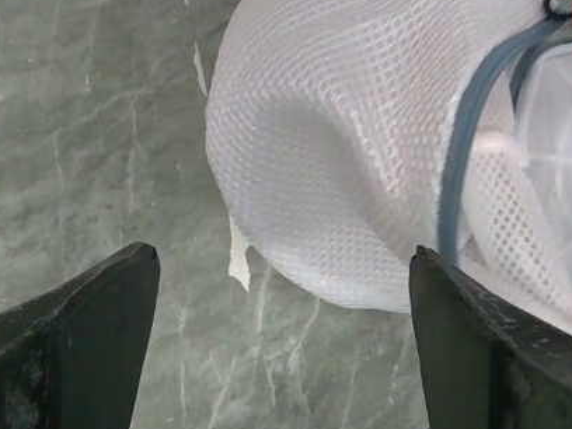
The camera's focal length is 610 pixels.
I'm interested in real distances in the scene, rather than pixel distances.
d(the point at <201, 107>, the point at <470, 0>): 5.2 in
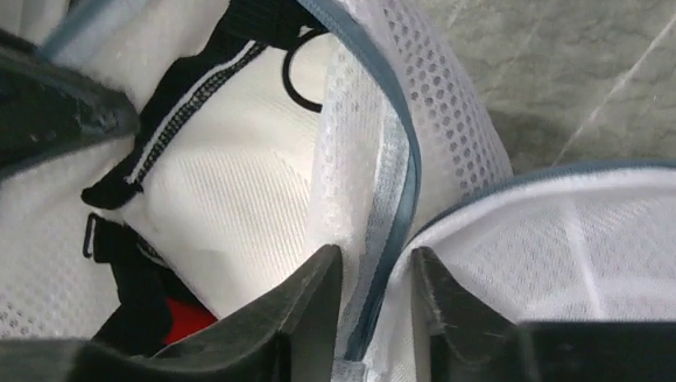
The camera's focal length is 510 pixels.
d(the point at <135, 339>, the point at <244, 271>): 2.2 in
